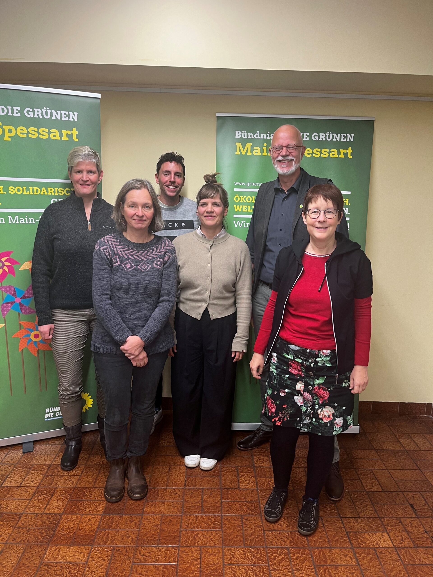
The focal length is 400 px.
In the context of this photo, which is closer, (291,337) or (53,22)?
(291,337)

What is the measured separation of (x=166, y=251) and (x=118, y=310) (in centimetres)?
39

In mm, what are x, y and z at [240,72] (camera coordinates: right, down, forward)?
(146, -1343, 2516)

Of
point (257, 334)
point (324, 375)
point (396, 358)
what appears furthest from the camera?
point (396, 358)

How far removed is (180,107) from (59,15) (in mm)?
905

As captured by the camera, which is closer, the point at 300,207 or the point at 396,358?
the point at 300,207

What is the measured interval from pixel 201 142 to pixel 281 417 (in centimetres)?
201

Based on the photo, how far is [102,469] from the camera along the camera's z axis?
8.09 ft

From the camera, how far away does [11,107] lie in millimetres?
2385

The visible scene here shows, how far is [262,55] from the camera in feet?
8.01

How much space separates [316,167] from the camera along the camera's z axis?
2.84 m

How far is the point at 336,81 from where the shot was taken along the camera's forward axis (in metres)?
2.65

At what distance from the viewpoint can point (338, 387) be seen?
74.1 inches

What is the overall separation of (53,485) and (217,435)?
3.23ft

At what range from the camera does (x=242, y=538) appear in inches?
77.0

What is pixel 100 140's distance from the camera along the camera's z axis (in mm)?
2766

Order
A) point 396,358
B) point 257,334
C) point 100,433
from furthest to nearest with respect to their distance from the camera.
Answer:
point 396,358 > point 100,433 > point 257,334

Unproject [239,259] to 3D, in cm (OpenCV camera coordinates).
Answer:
(13, -17, 237)

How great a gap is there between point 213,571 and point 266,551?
0.27 m

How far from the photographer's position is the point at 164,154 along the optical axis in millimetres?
2758

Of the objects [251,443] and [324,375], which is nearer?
[324,375]

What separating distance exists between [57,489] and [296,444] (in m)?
1.41

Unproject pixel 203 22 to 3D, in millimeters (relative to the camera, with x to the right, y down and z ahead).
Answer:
(-78, -1593, 2424)
